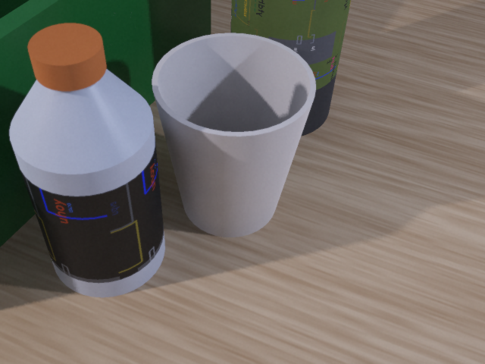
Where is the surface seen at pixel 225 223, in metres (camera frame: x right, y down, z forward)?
(-0.010, 0.024, 0.347)

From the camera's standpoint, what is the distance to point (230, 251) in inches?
13.93

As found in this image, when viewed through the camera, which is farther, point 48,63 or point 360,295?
point 360,295

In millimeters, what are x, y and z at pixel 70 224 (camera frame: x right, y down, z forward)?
(-82, 20, 281)

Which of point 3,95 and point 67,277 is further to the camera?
point 67,277

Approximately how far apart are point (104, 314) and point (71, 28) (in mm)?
155

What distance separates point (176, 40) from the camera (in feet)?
1.430

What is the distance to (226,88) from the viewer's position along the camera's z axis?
0.357m

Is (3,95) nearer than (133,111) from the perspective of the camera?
No

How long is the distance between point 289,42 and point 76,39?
6.03 inches

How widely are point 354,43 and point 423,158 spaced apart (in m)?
0.139

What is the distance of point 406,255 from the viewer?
0.357 meters

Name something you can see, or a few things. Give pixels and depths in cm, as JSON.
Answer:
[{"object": "bottle", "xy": [89, 165], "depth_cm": 25.5}]

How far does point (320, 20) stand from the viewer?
353 millimetres

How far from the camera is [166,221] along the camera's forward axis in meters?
0.367

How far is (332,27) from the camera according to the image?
0.364 metres

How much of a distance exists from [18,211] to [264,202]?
0.146 m

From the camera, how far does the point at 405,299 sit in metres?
0.337
